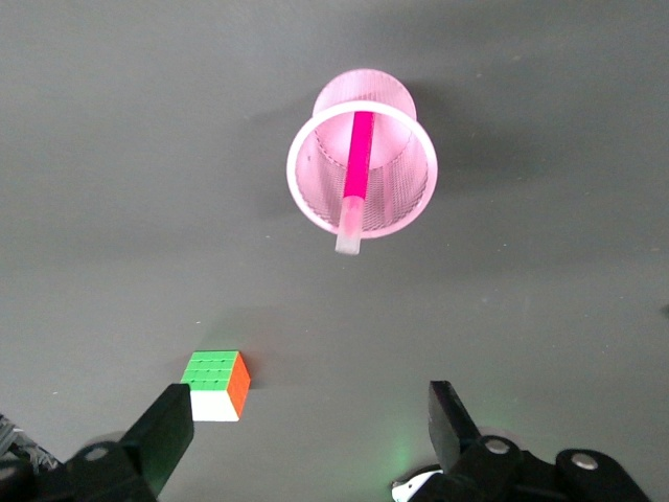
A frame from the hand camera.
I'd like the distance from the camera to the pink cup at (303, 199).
259 millimeters.
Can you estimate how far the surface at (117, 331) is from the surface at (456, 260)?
406 millimeters.
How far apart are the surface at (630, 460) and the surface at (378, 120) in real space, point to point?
626 millimeters.
